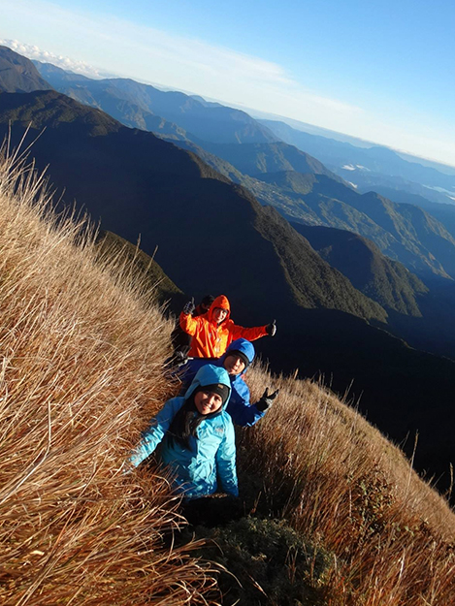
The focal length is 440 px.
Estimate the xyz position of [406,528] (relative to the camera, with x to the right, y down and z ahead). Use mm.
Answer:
(946, 1200, 2420)

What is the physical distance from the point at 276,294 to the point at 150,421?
69.9 metres

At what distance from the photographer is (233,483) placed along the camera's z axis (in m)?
2.68

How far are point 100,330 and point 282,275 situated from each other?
7361 centimetres

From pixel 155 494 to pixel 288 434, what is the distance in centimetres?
189

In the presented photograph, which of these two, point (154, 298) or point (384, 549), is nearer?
point (384, 549)

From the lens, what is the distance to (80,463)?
1415 mm

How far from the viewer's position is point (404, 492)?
3.70 m

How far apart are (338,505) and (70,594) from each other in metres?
1.67

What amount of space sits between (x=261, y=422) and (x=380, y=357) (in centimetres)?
4986

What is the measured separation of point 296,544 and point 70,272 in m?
2.89

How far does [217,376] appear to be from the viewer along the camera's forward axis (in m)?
2.64

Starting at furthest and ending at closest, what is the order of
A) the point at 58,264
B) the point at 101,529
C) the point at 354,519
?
the point at 58,264
the point at 354,519
the point at 101,529

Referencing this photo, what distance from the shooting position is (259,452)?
11.4ft

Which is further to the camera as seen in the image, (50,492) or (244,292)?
(244,292)

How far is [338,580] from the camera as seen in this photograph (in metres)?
1.72

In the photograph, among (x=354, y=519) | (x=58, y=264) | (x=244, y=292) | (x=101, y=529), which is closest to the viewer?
(x=101, y=529)

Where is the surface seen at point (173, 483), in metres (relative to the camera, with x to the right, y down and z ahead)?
(-0.30, 0.97, 2.39)

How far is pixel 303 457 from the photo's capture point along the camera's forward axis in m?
3.22

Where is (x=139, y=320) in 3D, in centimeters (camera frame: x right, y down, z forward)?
(-89, 17, 437)

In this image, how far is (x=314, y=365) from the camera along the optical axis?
4857 cm

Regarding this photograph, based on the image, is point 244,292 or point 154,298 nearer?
point 154,298

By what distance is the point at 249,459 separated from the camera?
11.1 feet
